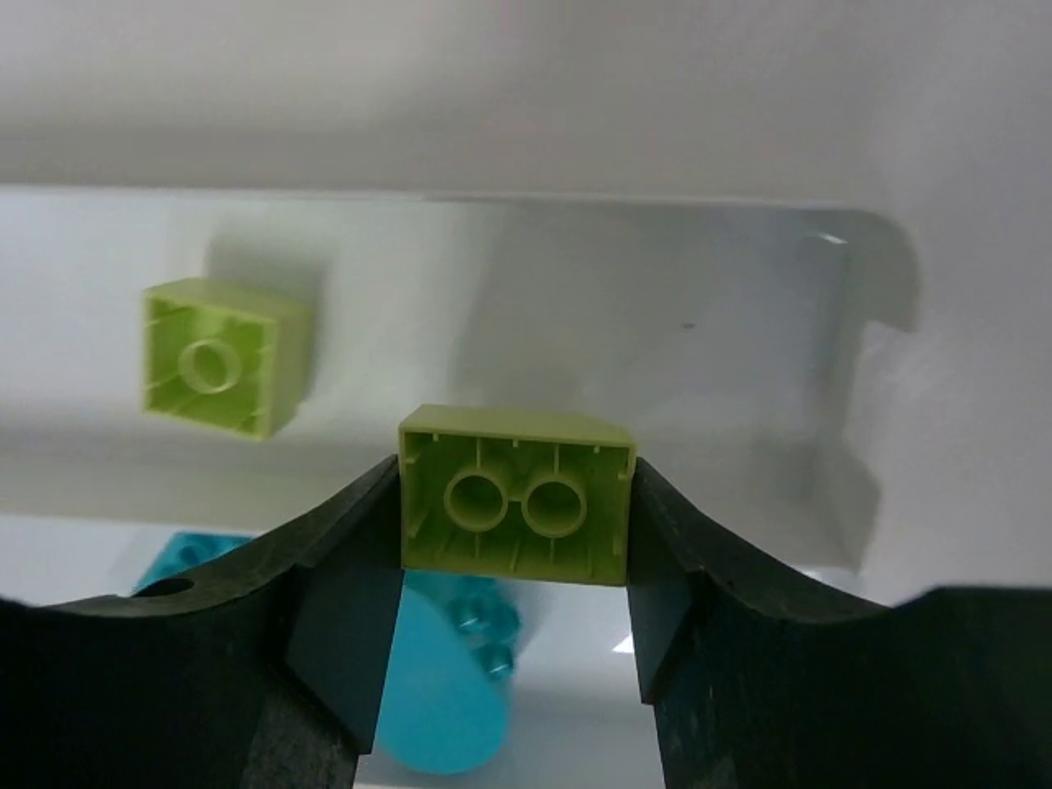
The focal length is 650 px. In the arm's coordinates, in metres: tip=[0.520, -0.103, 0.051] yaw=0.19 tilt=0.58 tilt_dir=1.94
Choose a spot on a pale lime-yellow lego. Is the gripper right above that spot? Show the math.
Pale lime-yellow lego: at (518, 530)
Spot straight below the gripper: (515, 472)
Offset right in the image ≈ 0.004 m
Offset up in the image ≈ -0.007 m
Image right, in the arm's axes = (cos(yaw), sin(yaw)) = (cos(0.19), sin(0.19)) = (0.982, 0.189)
Image up, in the arm's axes = (-sin(yaw), cos(yaw)) = (-0.189, 0.982)
Move = offset right · image right + offset up · image up = 0.004 · (0.982, 0.189) + (-0.007) · (-0.189, 0.982) = (0.005, -0.006) m
Target = tip + move = (0.520, -0.103) + (0.005, -0.006) = (0.525, -0.109) m
Length of the move = √(0.005² + (-0.006)²) = 0.008 m
Lined up (within 0.02 m)? 0.008 < 0.02, so yes
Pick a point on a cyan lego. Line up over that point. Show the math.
Cyan lego: at (446, 692)
Spot straight below the gripper: (515, 472)
Offset right in the image ≈ -0.018 m
Offset up in the image ≈ -0.061 m
Image right, in the arm's axes = (cos(yaw), sin(yaw)) = (cos(0.19), sin(0.19)) = (0.982, 0.189)
Image up, in the arm's axes = (-sin(yaw), cos(yaw)) = (-0.189, 0.982)
Move = offset right · image right + offset up · image up = -0.018 · (0.982, 0.189) + (-0.061) · (-0.189, 0.982) = (-0.006, -0.063) m
Target = tip + move = (0.520, -0.103) + (-0.006, -0.063) = (0.514, -0.166) m
Length of the move = √((-0.006)² + (-0.063)²) = 0.063 m
Lined up already (within 0.02 m)? 0.063 ≥ 0.02, so no
